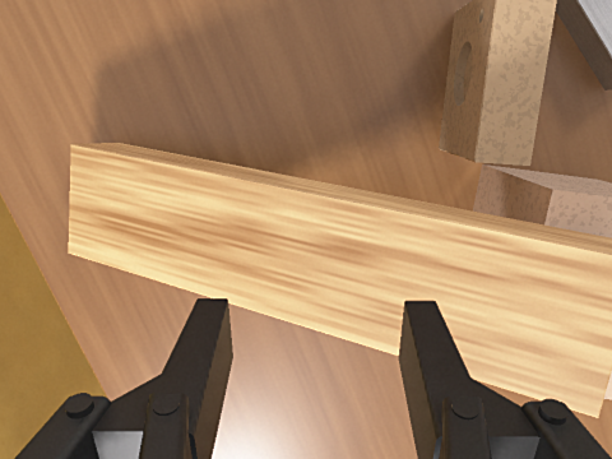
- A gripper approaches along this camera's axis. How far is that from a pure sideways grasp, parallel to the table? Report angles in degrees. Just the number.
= 77
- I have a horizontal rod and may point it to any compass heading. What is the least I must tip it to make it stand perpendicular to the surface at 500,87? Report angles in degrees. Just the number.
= 90
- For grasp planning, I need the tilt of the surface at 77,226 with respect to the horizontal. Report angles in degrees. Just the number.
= 24
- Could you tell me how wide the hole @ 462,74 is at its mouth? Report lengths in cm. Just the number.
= 2.7
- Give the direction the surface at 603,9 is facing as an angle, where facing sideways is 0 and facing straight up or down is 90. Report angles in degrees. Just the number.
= 90
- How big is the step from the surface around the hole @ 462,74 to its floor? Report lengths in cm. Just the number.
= 0.4
